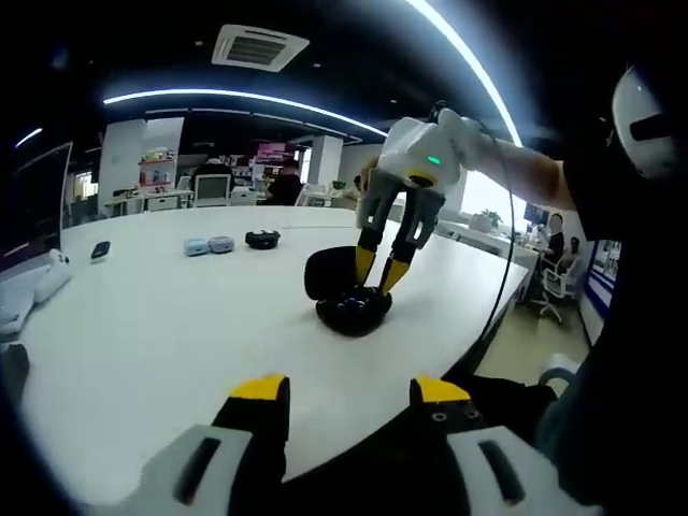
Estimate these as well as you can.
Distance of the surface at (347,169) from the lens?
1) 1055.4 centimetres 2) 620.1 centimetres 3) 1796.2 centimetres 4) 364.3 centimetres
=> 2
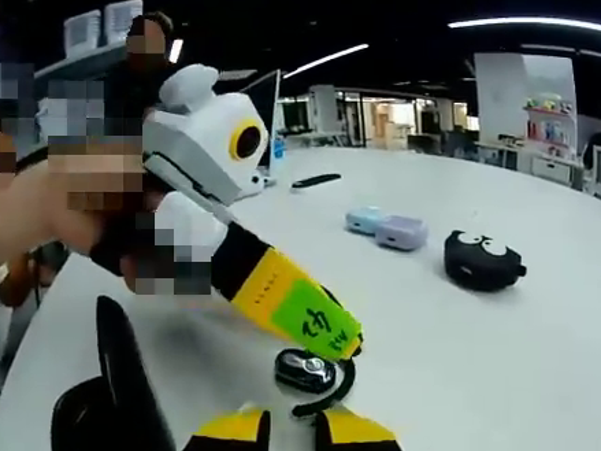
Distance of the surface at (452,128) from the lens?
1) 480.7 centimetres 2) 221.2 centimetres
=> 1
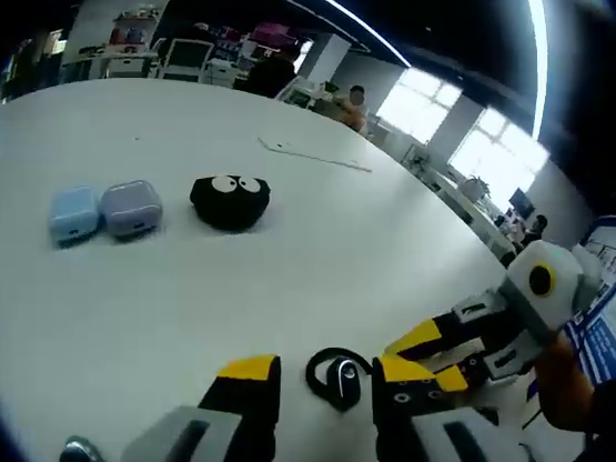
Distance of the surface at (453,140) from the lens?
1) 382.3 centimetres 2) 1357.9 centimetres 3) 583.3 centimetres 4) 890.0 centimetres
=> 1
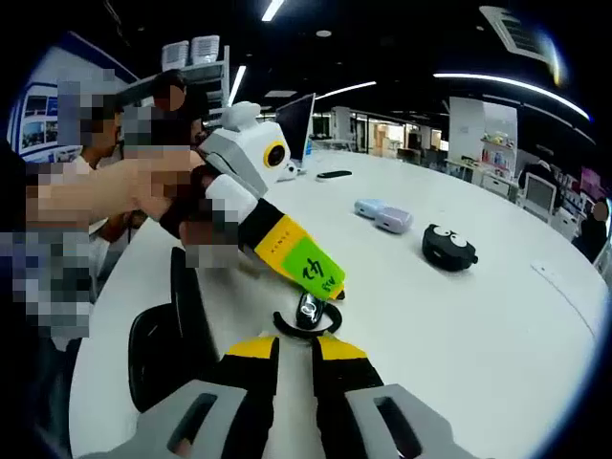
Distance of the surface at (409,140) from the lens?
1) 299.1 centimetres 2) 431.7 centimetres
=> 2
